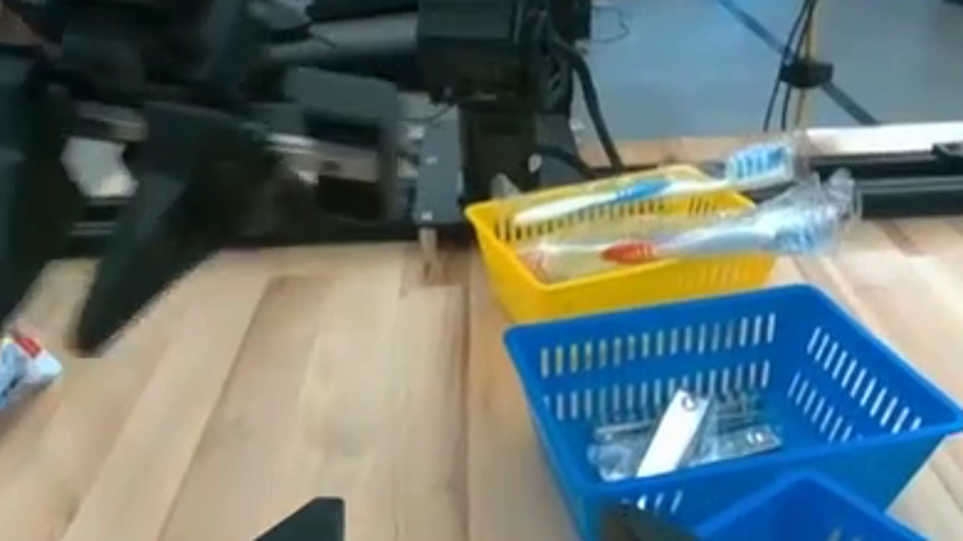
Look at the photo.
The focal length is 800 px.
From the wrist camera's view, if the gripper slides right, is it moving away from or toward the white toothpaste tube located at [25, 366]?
Away from.
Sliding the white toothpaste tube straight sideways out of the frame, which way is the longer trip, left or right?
Right.
